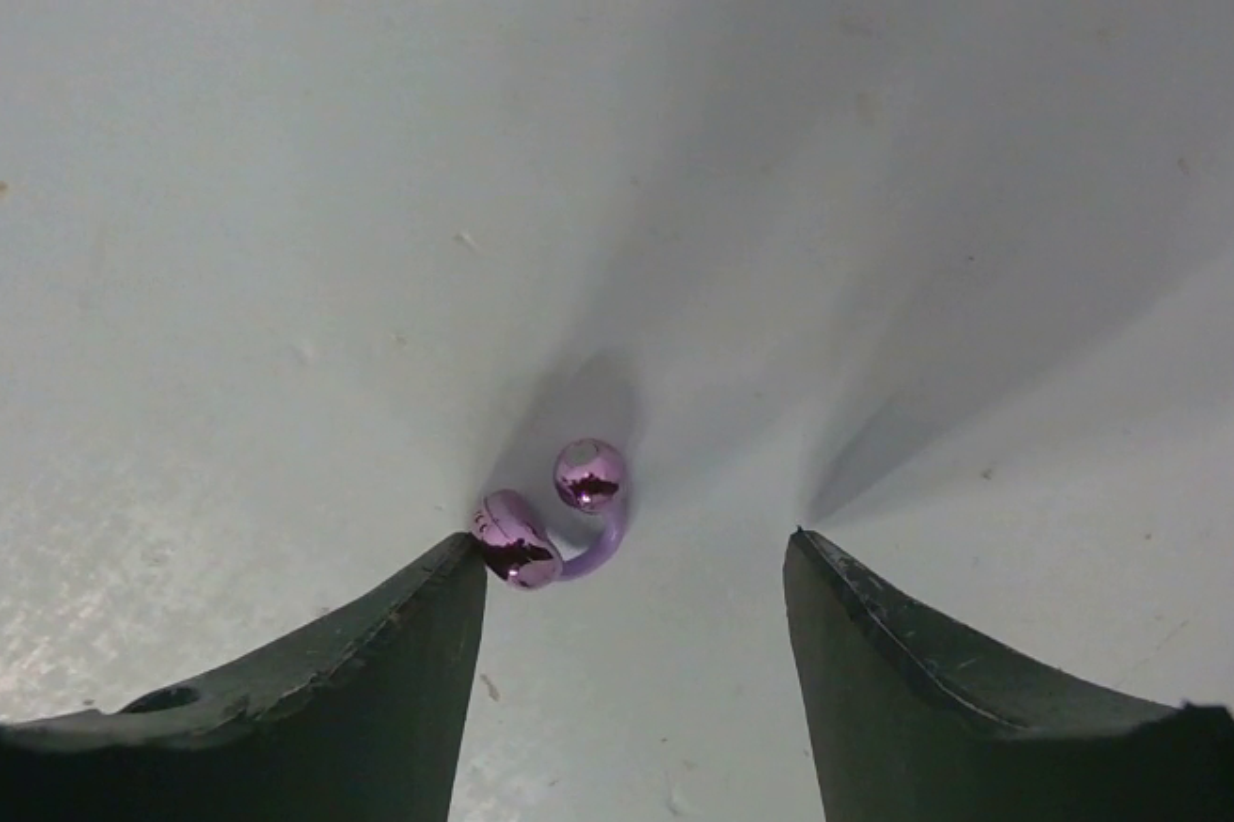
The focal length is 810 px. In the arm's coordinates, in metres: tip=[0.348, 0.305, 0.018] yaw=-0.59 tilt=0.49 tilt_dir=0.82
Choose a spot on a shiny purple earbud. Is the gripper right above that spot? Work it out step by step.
Shiny purple earbud: pixel (518, 540)
Going straight down, the gripper lands at: (632, 536)
Offset right in the picture ~ -0.021 m
Offset up in the picture ~ 0.003 m
Picture right, in the arm's axes = (cos(yaw), sin(yaw)) = (cos(-0.59), sin(-0.59)) = (0.831, -0.556)
Picture up, in the arm's axes = (-sin(yaw), cos(yaw)) = (0.556, 0.831)
Move = offset right * picture right + offset up * picture up = -0.021 * (0.831, -0.556) + 0.003 * (0.556, 0.831) = (-0.016, 0.014) m
New position = tip + move = (0.348, 0.305) + (-0.016, 0.014) = (0.332, 0.319) m
Distance to move = sqrt((-0.016)**2 + 0.014**2) = 0.021 m
Lined up (within 0.02 m)? 0.021 >= 0.02, so no
